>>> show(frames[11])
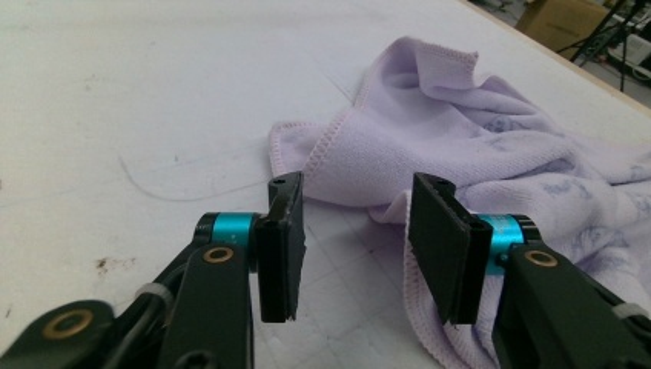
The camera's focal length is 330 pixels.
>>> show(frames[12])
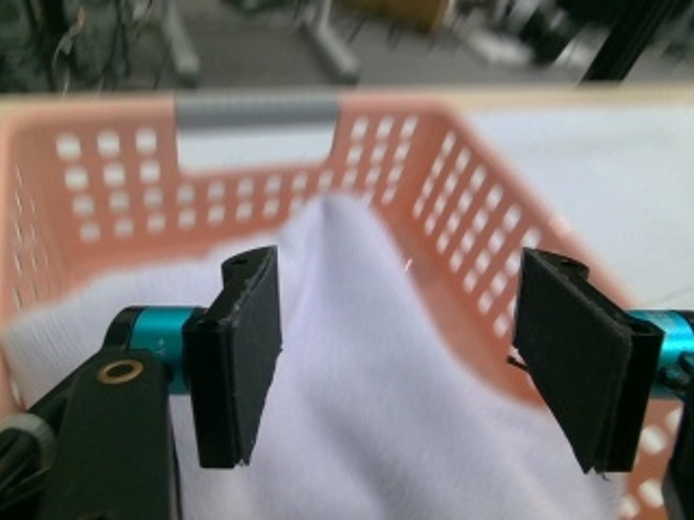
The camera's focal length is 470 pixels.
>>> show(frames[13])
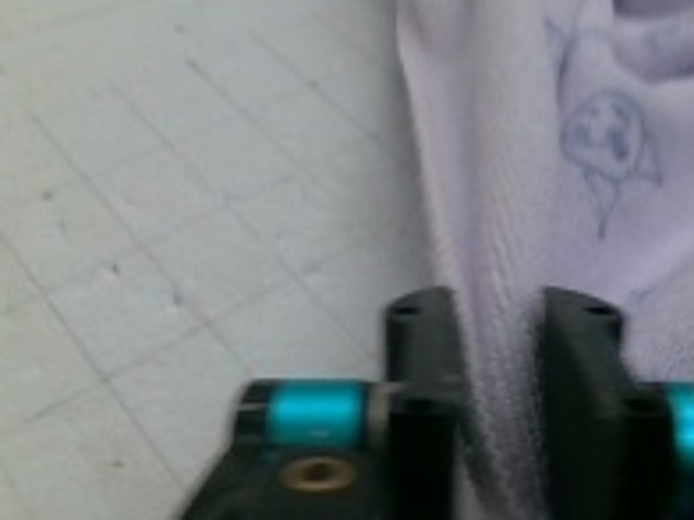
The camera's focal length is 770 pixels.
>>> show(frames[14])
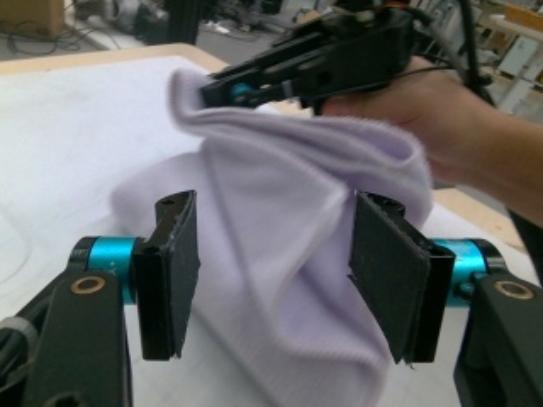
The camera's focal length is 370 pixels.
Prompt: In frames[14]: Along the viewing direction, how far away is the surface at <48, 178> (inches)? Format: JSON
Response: {"estimate_in": 9.9}

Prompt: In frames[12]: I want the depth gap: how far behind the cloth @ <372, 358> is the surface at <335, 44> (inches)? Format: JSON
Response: {"estimate_in": 62.7}

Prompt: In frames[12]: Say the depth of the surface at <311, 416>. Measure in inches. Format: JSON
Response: {"estimate_in": 8.1}

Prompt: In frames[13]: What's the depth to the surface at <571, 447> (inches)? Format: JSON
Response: {"estimate_in": 3.3}

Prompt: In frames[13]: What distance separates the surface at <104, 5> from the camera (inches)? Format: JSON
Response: {"estimate_in": 8.3}

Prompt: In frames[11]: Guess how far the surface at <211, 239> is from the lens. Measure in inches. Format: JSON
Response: {"estimate_in": 3.0}

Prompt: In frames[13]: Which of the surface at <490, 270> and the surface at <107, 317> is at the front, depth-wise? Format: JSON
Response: {"estimate": "surface at <490, 270>"}

